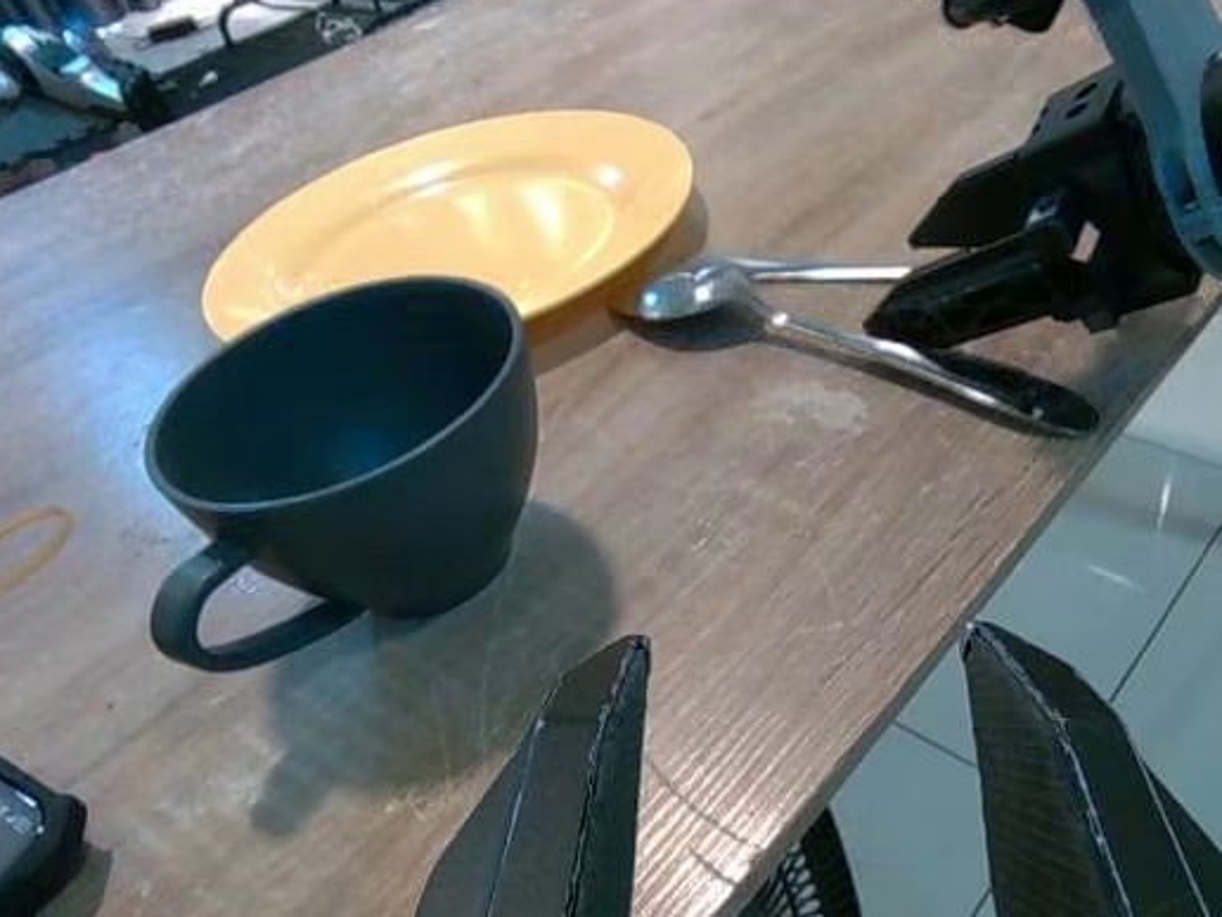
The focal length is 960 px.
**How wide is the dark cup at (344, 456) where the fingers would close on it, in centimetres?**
8.3

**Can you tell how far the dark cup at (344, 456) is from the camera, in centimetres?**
27.5

